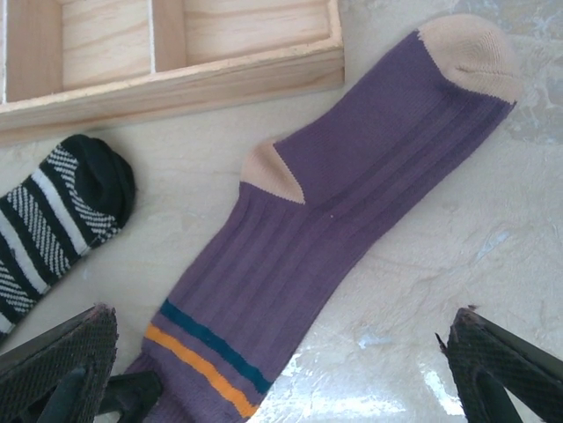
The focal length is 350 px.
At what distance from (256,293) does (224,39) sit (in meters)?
0.183

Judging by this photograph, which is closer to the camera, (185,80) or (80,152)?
(185,80)

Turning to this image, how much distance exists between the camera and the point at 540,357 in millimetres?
64

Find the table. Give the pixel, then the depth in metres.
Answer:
(457, 264), 0.207 metres

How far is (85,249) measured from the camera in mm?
249

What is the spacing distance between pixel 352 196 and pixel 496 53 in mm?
112

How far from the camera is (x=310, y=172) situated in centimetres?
21.7

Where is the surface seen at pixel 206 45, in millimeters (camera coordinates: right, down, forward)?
(-54, -121, 254)

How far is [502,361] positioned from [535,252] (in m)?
0.166

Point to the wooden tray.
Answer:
(176, 79)

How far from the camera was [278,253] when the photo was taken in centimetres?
22.5

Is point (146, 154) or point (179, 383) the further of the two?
point (146, 154)

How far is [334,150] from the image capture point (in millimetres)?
215

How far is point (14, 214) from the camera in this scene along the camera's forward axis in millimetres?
265

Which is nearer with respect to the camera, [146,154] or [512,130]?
[512,130]

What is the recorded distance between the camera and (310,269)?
0.724 ft

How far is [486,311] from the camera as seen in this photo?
0.660ft

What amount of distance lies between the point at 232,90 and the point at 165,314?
0.519 feet

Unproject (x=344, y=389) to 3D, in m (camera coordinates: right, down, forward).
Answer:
(0.040, 0.111, 0.213)
